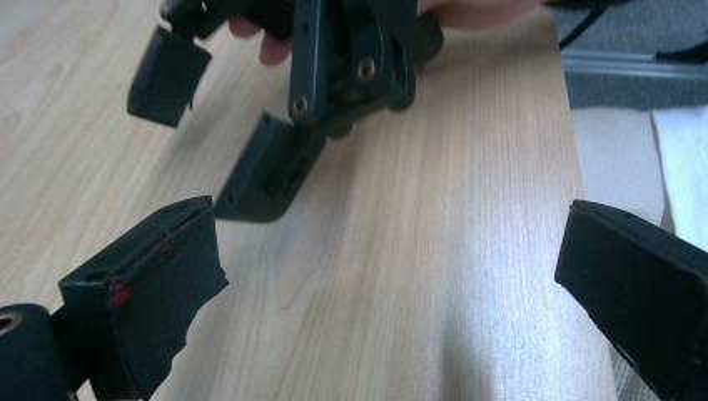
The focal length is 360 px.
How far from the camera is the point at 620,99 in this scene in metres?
1.03

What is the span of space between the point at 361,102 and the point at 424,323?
9.0cm

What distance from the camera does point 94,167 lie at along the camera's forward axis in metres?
0.21

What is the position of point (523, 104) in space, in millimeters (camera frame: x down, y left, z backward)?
(-53, -95, -199)

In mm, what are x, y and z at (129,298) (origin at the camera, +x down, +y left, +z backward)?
(17, 38, -61)

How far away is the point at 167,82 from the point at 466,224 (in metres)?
0.15

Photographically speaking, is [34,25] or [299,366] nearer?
[299,366]

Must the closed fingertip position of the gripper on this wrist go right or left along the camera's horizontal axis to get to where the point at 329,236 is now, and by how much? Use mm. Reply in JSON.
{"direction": "left", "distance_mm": 21}

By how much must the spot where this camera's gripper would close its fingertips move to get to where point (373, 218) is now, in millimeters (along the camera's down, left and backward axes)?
(2, 1, -58)

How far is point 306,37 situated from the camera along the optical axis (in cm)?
10.5

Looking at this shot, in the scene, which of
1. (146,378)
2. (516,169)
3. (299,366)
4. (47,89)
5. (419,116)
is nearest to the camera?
(146,378)

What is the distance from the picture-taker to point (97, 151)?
21.6 cm

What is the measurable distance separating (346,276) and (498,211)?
0.248ft

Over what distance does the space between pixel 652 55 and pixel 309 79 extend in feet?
4.65

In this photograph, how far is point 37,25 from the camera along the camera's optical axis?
0.31 metres

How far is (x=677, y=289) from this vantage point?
0.06 meters

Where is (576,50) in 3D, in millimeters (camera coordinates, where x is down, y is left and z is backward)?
(-471, -709, -1131)

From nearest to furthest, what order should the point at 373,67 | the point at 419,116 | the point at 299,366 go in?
the point at 373,67
the point at 299,366
the point at 419,116

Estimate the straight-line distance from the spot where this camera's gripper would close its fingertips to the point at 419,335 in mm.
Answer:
56

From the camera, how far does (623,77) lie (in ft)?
3.50

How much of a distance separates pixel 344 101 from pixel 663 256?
0.08 m

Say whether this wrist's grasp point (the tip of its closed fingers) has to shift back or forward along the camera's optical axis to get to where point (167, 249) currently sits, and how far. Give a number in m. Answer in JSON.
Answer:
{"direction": "back", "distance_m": 0.041}

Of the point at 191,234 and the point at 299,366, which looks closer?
the point at 191,234

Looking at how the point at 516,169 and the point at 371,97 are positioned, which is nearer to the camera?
the point at 371,97

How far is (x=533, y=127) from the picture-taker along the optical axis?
0.621 ft

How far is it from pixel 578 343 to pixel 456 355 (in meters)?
0.04

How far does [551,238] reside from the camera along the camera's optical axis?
0.16 meters
